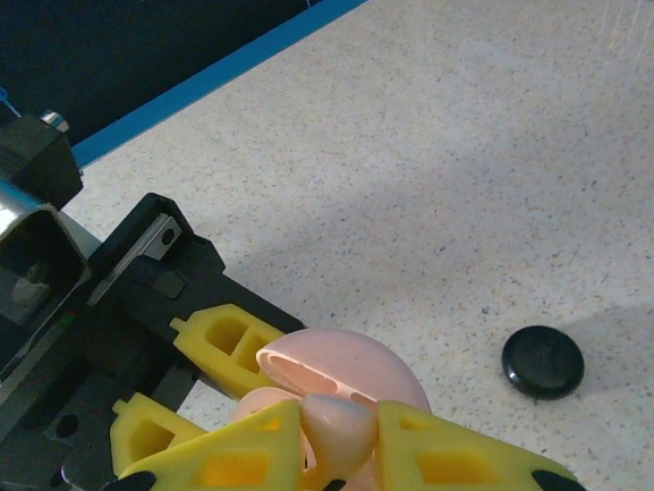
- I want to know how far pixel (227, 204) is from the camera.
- Roughly 45.7 cm.
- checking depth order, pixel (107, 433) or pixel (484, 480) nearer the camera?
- Pixel (484, 480).
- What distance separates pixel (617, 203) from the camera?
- Roughly 35.4 cm.
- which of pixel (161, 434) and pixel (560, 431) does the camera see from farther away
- Pixel (560, 431).
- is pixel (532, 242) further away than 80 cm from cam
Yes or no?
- No.
